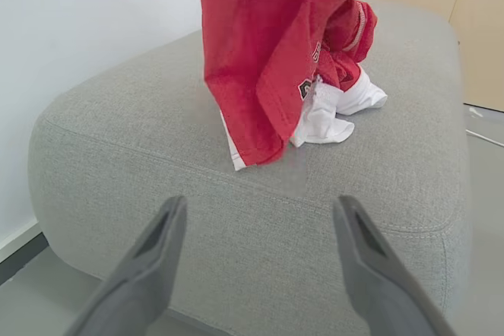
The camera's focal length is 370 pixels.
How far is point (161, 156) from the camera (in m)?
0.396
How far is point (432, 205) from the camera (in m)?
0.360
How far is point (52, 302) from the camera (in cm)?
59.0
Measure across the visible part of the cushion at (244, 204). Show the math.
True size ≈ 53.8 cm
Opposite edges: (38, 223), (468, 184)
Apparent size = √((468 − 38)² + (223 − 184)²) = 432 px
